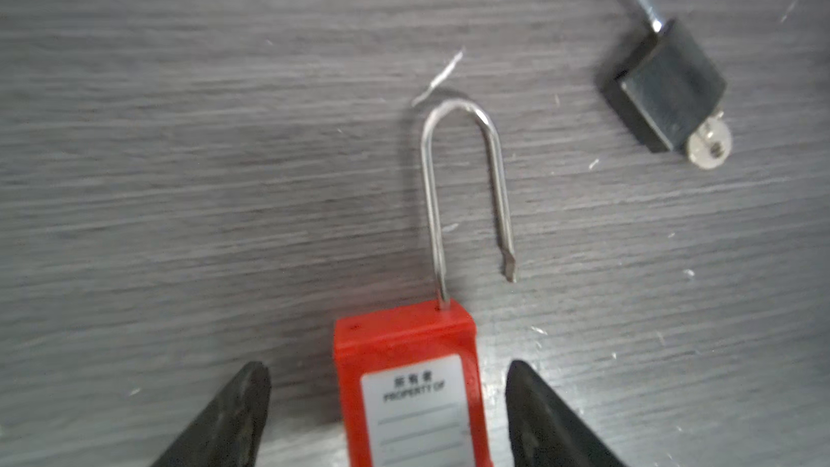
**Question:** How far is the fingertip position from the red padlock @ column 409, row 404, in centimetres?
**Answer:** Around 0.9 cm to the red padlock @ column 409, row 404.

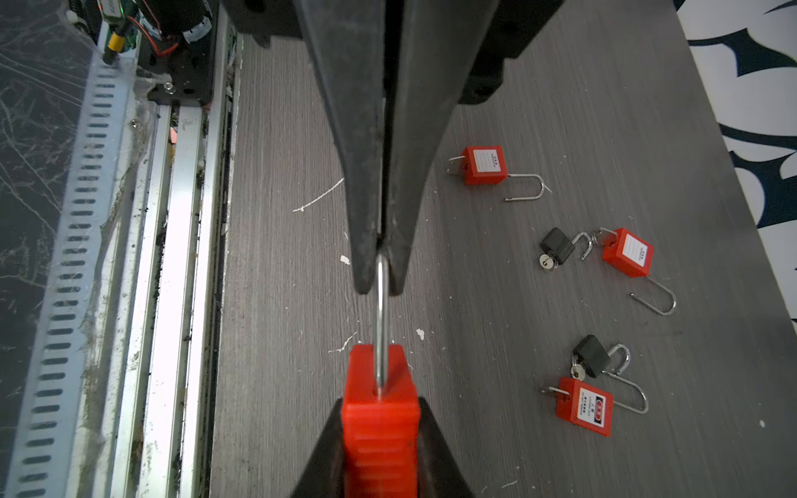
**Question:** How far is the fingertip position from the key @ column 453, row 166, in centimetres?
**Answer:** Around 30.1 cm to the key @ column 453, row 166.

